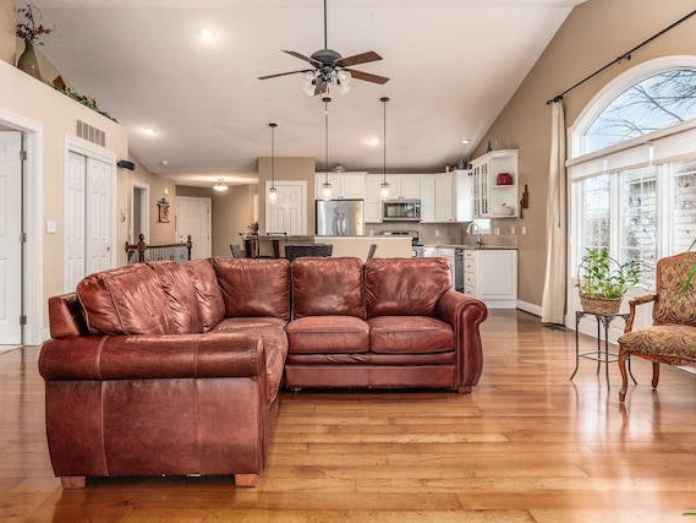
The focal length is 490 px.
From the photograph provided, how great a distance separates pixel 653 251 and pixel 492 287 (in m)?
3.11

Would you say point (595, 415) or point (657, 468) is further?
point (595, 415)

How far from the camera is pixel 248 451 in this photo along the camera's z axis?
2.02m

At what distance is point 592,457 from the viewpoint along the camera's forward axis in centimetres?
233

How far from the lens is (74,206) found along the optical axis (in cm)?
553

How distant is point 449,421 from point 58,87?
5590 millimetres

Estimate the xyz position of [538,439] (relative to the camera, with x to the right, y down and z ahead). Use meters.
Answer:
(0.99, 0.92, 2.54)

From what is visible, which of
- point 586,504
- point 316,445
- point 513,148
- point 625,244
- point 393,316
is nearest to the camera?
point 586,504

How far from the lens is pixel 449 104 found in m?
7.78

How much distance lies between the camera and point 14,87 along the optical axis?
451 centimetres

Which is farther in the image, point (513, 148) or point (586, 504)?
point (513, 148)

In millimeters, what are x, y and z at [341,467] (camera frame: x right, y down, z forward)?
(-27, 933, 2230)

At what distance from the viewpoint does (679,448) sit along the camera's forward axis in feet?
7.96

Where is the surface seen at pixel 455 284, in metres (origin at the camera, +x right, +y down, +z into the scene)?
(1.95, 0.42, 8.88)

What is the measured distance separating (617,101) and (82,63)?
21.4 ft

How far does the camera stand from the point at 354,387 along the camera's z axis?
3.35m

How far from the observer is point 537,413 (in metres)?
2.93

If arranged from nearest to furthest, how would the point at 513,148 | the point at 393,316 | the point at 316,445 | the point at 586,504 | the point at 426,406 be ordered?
the point at 586,504
the point at 316,445
the point at 426,406
the point at 393,316
the point at 513,148

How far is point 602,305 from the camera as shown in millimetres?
3471

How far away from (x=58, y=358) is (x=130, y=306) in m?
0.34

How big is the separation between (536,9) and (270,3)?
303cm

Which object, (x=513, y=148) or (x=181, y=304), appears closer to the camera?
(x=181, y=304)

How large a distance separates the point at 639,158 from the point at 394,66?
3.41 metres
